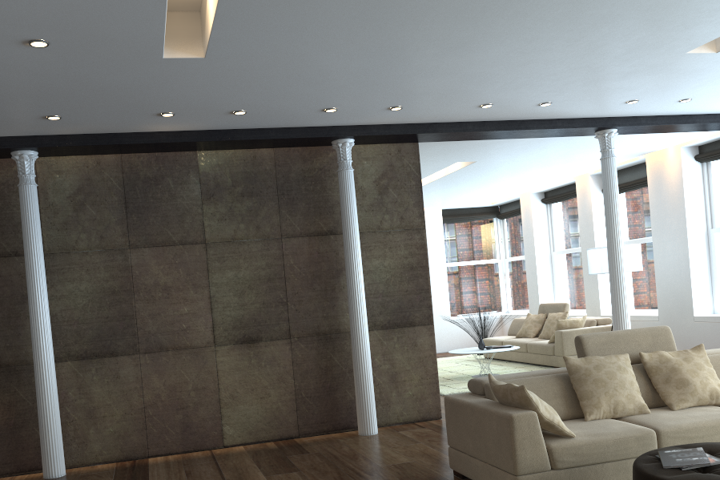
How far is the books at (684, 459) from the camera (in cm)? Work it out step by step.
Edge pixels: (661, 461), (717, 457)
Physical size ≈ 30.0 cm
Size in pixels = √((717 - 661)² + (461 - 457)²) = 56 px
Focal length ≈ 710 px
Distance = focal length · physical size / size in pixels = 710 · 30.0 / 56 = 380.4 cm
